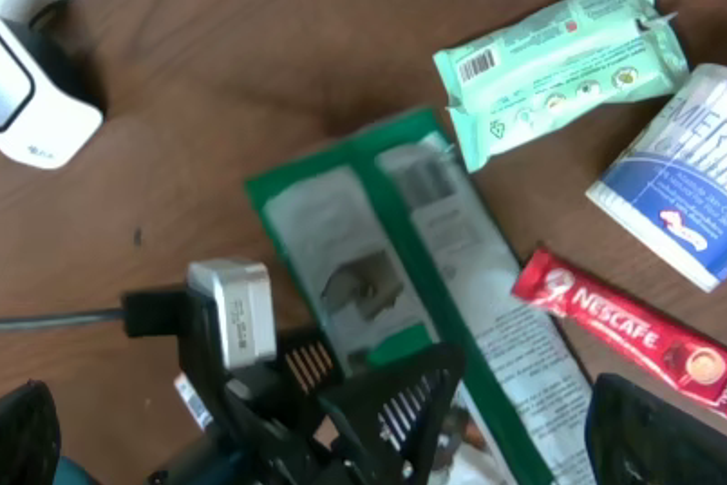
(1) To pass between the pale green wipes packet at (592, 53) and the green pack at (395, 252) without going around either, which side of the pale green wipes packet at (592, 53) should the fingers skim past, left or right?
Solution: left
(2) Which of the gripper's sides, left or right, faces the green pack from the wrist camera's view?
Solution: right
